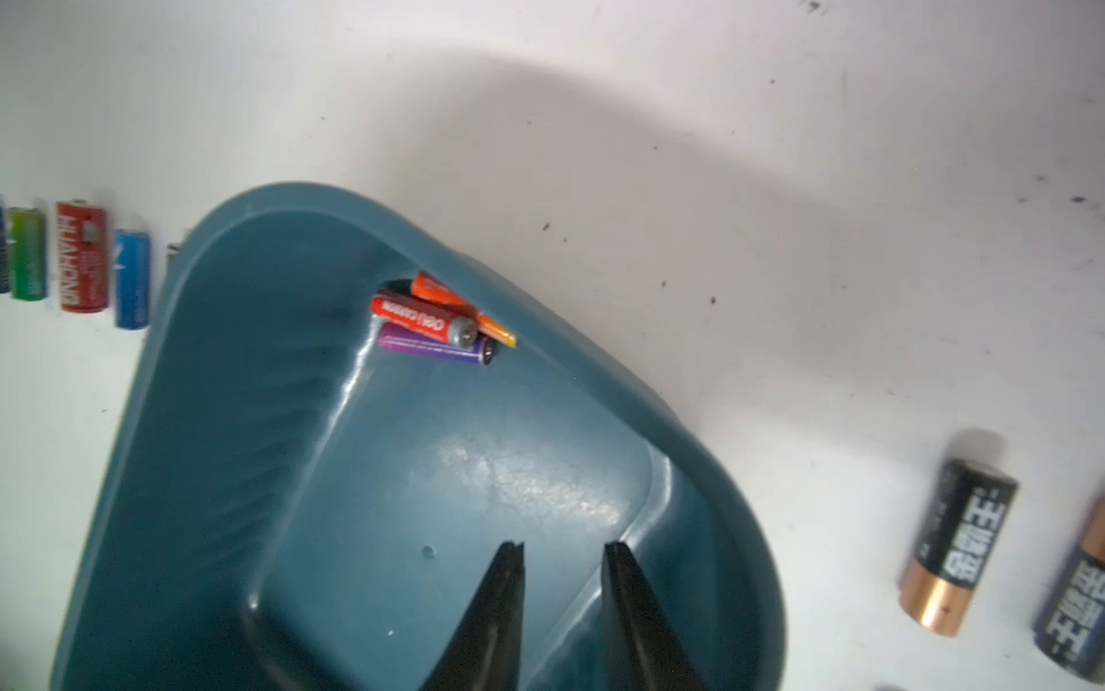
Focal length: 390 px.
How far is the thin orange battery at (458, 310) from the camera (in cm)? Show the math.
True span ≈ 4.1 cm
Opposite edges: (413, 280), (514, 347)
Span in the image = √((514 − 413)² + (347 − 280)²) = 121 px
Distance = focal length × true span / span in the image = 390 × 4.1 / 121 = 13.2 cm
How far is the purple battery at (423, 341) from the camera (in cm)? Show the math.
True span ≈ 4.4 cm
Opposite edges: (379, 335), (494, 351)
Span in the image = √((494 − 379)² + (351 − 335)²) = 116 px
Distance = focal length × true span / span in the image = 390 × 4.4 / 116 = 14.8 cm
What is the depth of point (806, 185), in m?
0.12
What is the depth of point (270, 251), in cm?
10.5
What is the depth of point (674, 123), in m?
0.12
